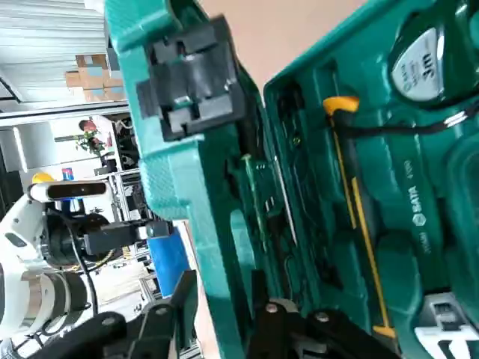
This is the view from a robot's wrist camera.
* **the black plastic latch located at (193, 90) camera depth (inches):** 4.7
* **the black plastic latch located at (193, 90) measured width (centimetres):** 4.5
